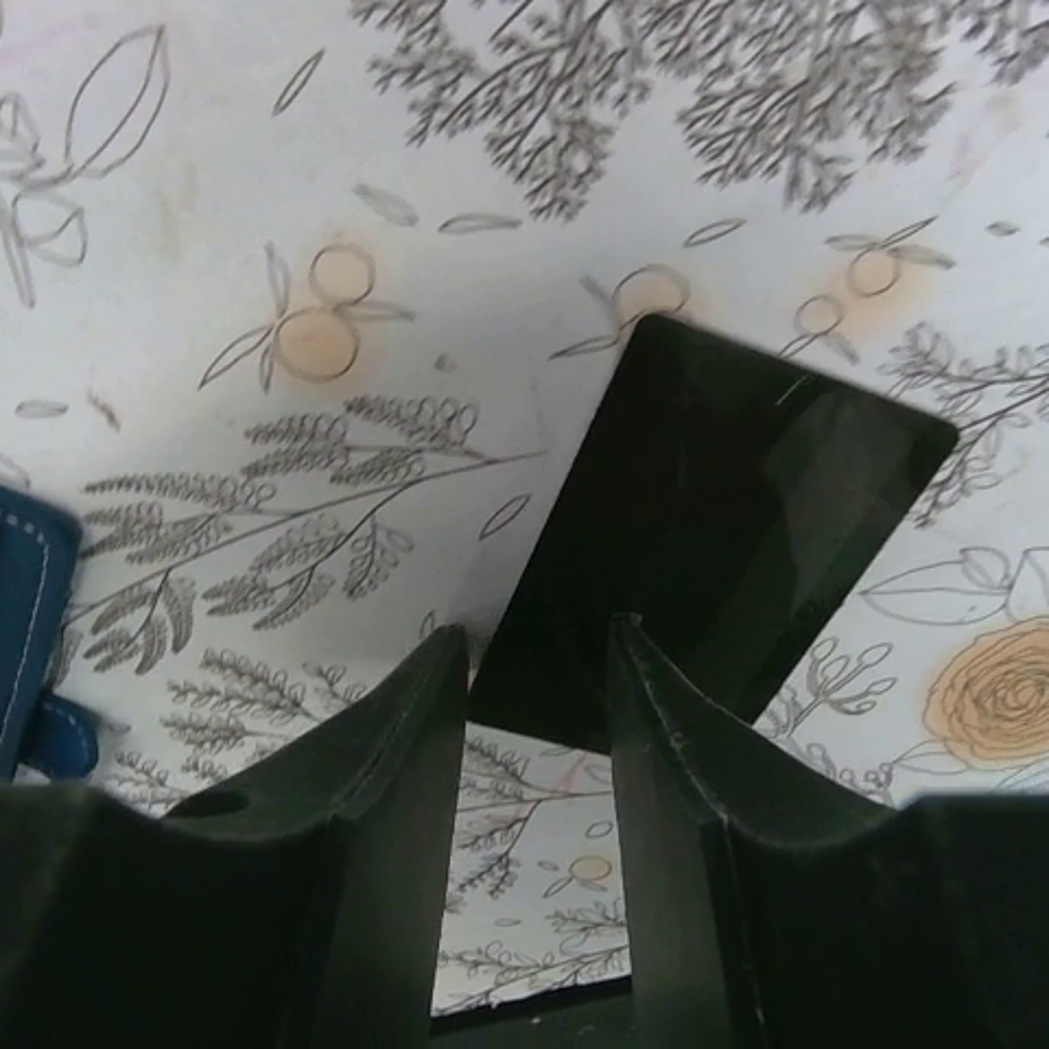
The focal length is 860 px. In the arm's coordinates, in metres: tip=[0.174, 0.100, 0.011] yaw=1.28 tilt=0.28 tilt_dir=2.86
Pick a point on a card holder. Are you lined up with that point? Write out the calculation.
Card holder: pixel (14, 722)
Where the gripper would land: (534, 639)
Error right in the image ≈ -0.093 m
Error up in the image ≈ -0.014 m
Image right, in the arm's axes = (cos(yaw), sin(yaw)) = (cos(1.28), sin(1.28)) = (0.287, 0.958)
Image up, in the arm's axes = (-sin(yaw), cos(yaw)) = (-0.958, 0.287)
Move = error right · image right + error up · image up = -0.093 · (0.287, 0.958) + (-0.014) · (-0.958, 0.287) = (-0.013, -0.093) m
Goal = tip + move = (0.174, 0.100) + (-0.013, -0.093) = (0.161, 0.007) m
Length of the move = √((-0.013)² + (-0.093)²) = 0.094 m
Lined up (within 0.02 m)? 0.094 ≥ 0.02, so no
